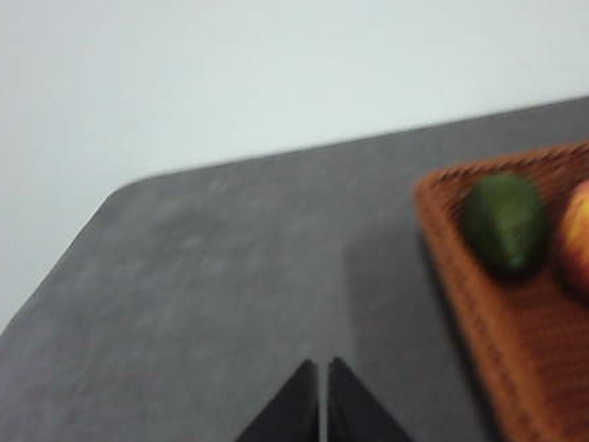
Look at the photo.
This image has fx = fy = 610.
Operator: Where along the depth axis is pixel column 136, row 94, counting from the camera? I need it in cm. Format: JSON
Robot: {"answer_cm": 72.3}
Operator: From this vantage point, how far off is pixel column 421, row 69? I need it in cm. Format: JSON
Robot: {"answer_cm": 70.7}
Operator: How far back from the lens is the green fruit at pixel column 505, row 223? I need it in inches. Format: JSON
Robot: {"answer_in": 14.7}
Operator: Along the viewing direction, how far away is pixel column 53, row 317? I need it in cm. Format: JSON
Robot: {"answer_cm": 50.1}
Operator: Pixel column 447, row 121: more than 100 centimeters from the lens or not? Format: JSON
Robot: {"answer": false}
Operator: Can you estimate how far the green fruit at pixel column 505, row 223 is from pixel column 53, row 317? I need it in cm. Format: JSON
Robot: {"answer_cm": 35.3}
